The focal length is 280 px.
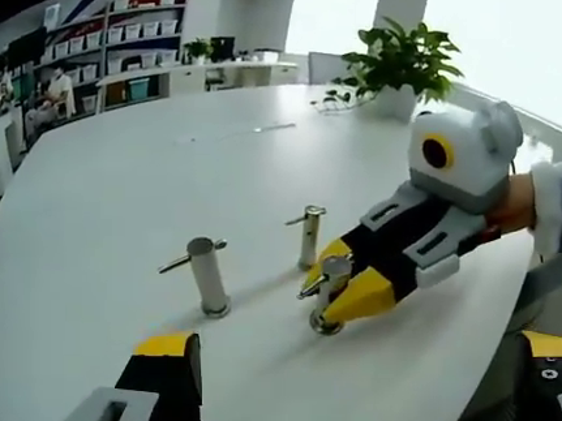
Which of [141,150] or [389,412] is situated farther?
[141,150]

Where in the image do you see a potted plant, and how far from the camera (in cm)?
[399,61], 73.8 cm

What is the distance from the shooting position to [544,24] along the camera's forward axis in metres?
1.046

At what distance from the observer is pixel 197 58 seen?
283.2 cm

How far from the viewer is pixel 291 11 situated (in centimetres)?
355.9

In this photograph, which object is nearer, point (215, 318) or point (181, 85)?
point (215, 318)

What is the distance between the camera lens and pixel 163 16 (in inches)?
146.44

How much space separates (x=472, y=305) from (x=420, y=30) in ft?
2.874

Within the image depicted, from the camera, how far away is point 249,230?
0.994ft

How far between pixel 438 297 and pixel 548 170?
163mm

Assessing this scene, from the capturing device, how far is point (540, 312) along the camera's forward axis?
195 millimetres

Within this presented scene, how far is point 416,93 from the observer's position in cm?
69.9

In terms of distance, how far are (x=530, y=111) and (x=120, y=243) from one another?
2.610 meters

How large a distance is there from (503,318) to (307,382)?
7.79 inches

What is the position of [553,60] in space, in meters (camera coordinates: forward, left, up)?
(1.119, -2.026, 1.275)

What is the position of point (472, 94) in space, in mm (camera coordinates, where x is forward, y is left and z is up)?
(1815, -1587, 1050)

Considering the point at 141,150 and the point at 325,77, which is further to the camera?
the point at 325,77

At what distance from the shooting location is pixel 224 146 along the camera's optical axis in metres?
0.513
